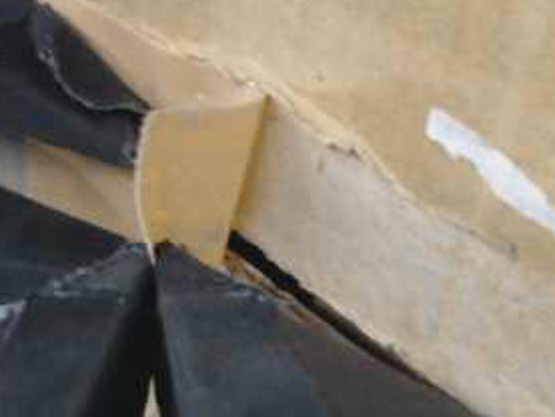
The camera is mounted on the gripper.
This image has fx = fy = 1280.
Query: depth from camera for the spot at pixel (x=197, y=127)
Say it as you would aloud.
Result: One hundred sixty-three millimetres.
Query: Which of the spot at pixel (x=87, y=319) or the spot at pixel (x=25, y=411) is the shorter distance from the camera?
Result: The spot at pixel (x=25, y=411).
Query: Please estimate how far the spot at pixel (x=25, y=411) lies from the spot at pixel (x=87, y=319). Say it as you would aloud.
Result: Twenty-six millimetres.
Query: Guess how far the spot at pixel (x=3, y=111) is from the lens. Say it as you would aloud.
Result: One hundred fifty-two millimetres.
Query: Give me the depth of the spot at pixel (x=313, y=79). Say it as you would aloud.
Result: One hundred forty-nine millimetres.
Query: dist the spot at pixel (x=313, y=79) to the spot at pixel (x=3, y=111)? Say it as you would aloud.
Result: Thirty-seven millimetres.
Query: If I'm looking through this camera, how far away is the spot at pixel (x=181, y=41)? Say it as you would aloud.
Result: One hundred sixty-six millimetres.
